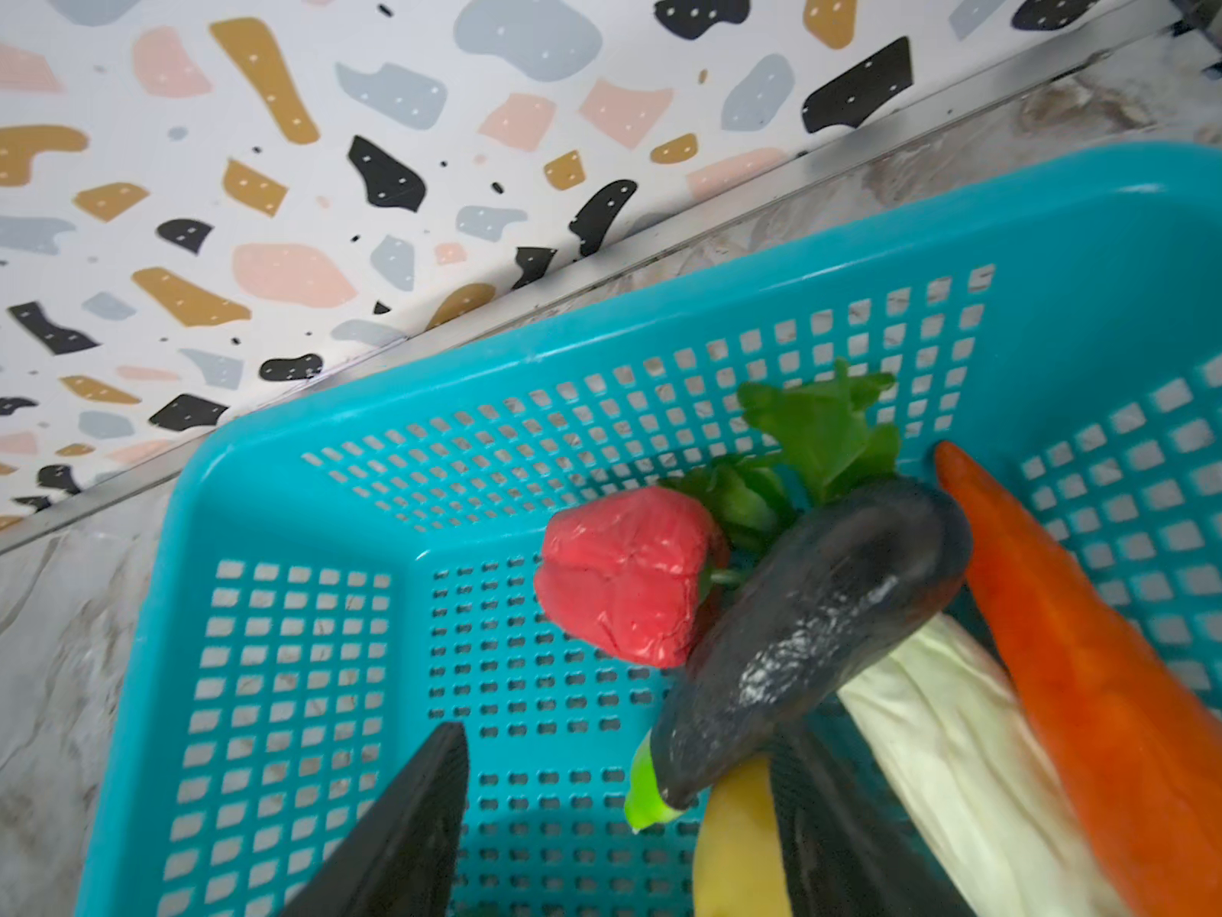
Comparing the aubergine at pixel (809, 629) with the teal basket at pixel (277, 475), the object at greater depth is the teal basket.
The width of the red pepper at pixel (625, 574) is 64 millimeters.
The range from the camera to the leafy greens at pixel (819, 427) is 172 millimeters.
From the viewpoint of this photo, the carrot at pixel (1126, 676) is 130 millimeters away.
